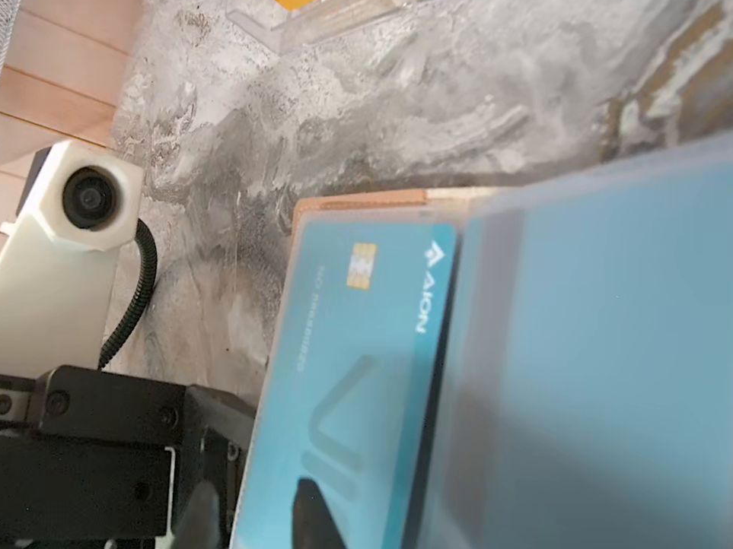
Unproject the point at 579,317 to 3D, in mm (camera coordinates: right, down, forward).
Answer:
(29, 5, 84)

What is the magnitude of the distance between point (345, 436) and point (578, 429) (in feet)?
0.182

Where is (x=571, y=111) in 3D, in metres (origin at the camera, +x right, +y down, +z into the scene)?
(0.040, -0.032, 0.113)

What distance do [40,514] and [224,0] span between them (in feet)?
0.940

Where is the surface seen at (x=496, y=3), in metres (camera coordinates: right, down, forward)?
(0.032, -0.065, 0.133)

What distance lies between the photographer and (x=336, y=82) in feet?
0.607

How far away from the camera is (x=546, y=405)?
86 millimetres

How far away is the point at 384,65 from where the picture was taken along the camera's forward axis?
16.4 cm

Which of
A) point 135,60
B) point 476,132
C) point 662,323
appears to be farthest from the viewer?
point 135,60

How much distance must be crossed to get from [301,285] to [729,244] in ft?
0.324

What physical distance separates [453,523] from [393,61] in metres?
0.120

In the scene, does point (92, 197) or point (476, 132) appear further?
point (92, 197)

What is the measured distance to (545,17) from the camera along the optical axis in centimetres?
12.2

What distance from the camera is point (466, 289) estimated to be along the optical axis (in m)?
0.105

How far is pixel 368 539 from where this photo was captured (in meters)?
0.113

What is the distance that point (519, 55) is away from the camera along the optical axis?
0.412 ft

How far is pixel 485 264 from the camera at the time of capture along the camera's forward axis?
0.102 meters

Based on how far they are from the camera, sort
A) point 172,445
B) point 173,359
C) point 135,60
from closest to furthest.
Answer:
1. point 172,445
2. point 173,359
3. point 135,60

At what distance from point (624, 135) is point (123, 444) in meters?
0.162

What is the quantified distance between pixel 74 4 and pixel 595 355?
2.390 ft

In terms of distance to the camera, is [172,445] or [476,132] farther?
[172,445]

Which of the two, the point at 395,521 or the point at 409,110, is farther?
the point at 409,110

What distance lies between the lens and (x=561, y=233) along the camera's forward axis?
89mm
